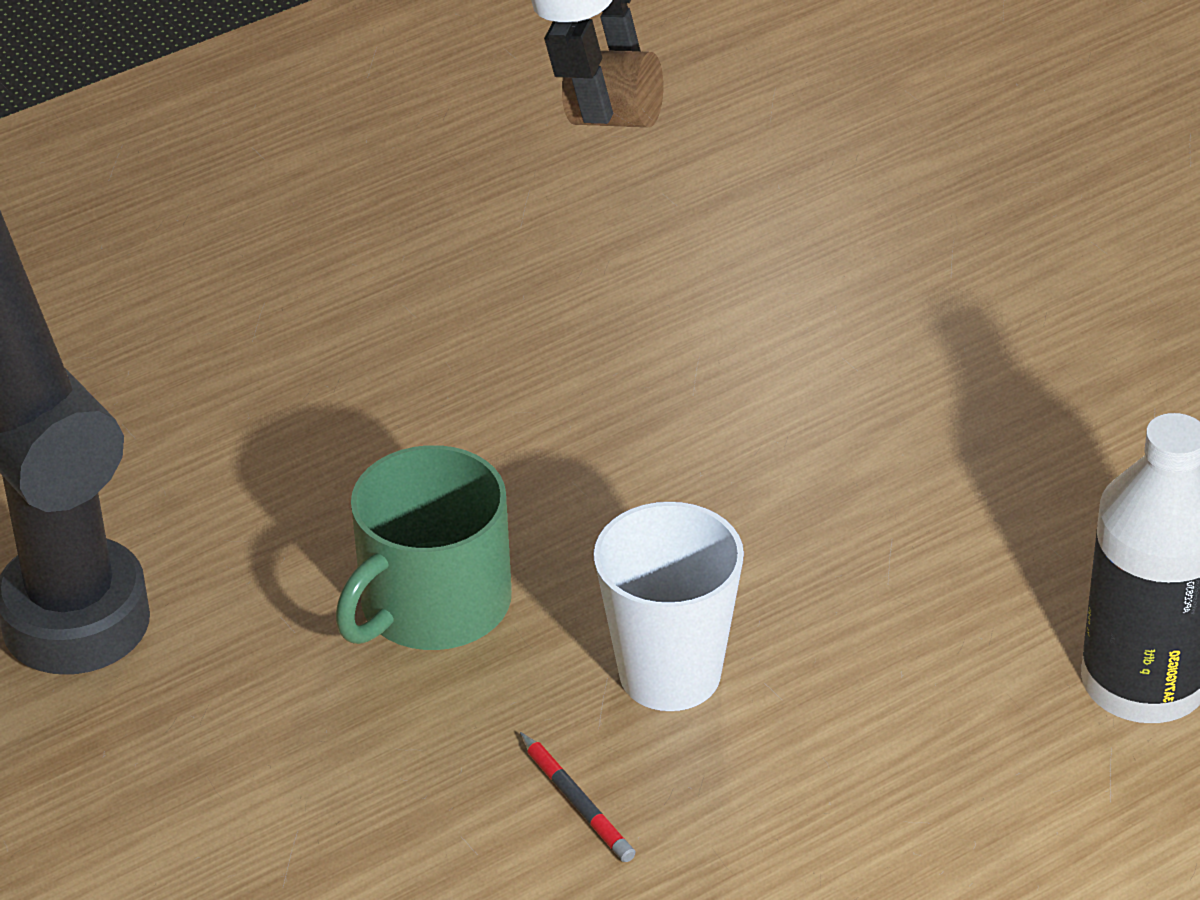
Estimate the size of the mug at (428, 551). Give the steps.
Actual span ≈ 11.2 cm
Edge pixels: (419, 648), (438, 445)
Apparent span = √((438 − 419)² + (648 − 445)²) = 204 px
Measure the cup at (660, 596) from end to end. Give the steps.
Actual span ≈ 11.0 cm
Edge pixels: (640, 703), (678, 502)
Apparent span = √((678 − 640)² + (703 − 502)²) = 205 px
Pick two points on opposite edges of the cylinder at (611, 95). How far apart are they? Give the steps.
Actual span ≈ 4.1 cm
Edge pixels: (611, 125), (613, 51)
Apparent span = √((613 − 611)² + (125 − 51)²) = 74 px
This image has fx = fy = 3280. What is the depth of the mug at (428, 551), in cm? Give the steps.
Distance from the camera = focal length × actual span ÷ apparent span = 3280 × 11.2 ÷ 204 = 180.1 cm
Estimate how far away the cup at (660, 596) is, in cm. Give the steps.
Distance from the camera = focal length × actual span ÷ apparent span = 3280 × 11.0 ÷ 205 = 176.0 cm
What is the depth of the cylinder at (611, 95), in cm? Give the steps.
Distance from the camera = focal length × actual span ÷ apparent span = 3280 × 4.1 ÷ 74 = 181.7 cm
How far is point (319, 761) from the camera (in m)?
1.731
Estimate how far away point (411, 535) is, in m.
1.839
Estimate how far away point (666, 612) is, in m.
1.685
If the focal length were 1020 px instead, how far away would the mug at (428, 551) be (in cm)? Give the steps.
Distance from the camera = focal length × actual span ÷ apparent span = 1020 × 11.2 ÷ 204 = 56.0 cm
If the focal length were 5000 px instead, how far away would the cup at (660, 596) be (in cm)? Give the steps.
Distance from the camera = focal length × actual span ÷ apparent span = 5000 × 11.0 ÷ 205 = 268.3 cm
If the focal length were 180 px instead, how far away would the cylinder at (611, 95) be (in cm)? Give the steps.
Distance from the camera = focal length × actual span ÷ apparent span = 180 × 4.1 ÷ 74 = 10.0 cm
